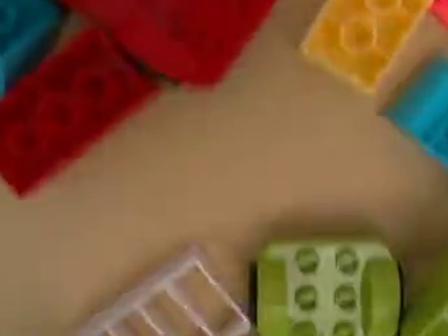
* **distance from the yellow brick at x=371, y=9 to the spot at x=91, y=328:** 175 mm
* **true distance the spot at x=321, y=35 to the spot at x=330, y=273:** 92 mm
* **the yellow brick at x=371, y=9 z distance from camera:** 181 mm
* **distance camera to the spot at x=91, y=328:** 232 mm
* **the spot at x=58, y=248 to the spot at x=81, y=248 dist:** 10 mm
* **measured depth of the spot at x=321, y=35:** 186 mm
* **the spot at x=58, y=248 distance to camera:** 235 mm
